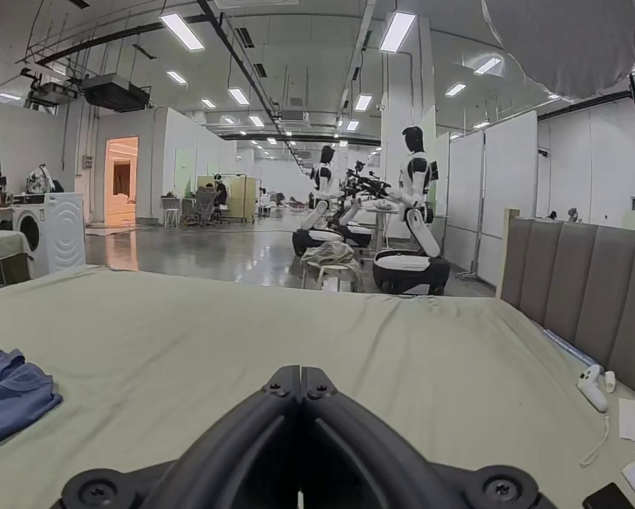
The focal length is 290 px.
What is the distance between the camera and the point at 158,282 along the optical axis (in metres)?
1.04

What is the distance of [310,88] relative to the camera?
27.075ft

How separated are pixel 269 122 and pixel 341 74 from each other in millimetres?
2704

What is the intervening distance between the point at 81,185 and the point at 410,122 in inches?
324.79

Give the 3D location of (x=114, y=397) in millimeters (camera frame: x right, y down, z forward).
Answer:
(-342, 249, 384)

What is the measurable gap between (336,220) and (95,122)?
709.9 cm

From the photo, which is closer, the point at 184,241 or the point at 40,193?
the point at 40,193

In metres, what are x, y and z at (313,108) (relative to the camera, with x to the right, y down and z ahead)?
(-0.074, -4.562, 8.504)

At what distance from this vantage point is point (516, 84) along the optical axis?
255.41 inches

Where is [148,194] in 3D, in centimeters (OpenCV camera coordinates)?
(-436.0, -153.5, 669.9)

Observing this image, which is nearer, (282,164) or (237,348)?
(237,348)

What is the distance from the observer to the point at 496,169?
277.0 cm

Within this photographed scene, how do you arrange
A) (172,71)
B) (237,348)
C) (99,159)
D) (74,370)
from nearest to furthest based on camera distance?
(74,370)
(237,348)
(99,159)
(172,71)

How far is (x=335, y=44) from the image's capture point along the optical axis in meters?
6.22

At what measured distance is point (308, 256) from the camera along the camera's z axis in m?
1.75

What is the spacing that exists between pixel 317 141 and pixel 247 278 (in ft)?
21.01

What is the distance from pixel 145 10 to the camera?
4139 millimetres

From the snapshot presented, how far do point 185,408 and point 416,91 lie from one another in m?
6.85

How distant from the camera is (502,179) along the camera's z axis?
2.66 m

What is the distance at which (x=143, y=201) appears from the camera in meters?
6.72

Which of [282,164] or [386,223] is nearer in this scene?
[386,223]

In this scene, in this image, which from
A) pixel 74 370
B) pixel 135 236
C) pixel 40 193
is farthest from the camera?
pixel 135 236

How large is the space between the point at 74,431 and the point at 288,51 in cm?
878.5
